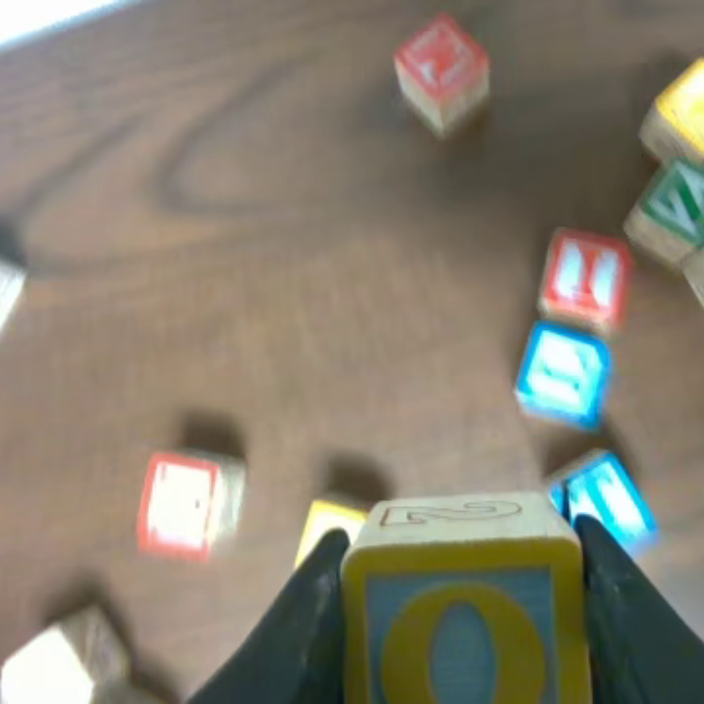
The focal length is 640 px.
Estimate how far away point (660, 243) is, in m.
0.272
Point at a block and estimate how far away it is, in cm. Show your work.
Position in the image: (460, 568)
Opposite edges: (345, 602), (581, 597)
Size in the image = sqrt((581 - 345)^2 + (602 - 597)^2) = 236 px
Physical size ≈ 2.8 cm
Depth = focal length * physical size / size in the image = 640 * 2.8 / 236 = 7.6 cm
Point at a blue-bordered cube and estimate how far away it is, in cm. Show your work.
Position in the image: (564, 374)
Opposite edges: (553, 420), (578, 331)
Size in the image = sqrt((578 - 553)^2 + (420 - 331)^2) = 92 px
Physical size ≈ 3.7 cm
Depth = focal length * physical size / size in the image = 640 * 3.7 / 92 = 25.7 cm
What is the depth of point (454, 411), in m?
0.283
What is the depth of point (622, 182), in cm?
29.1
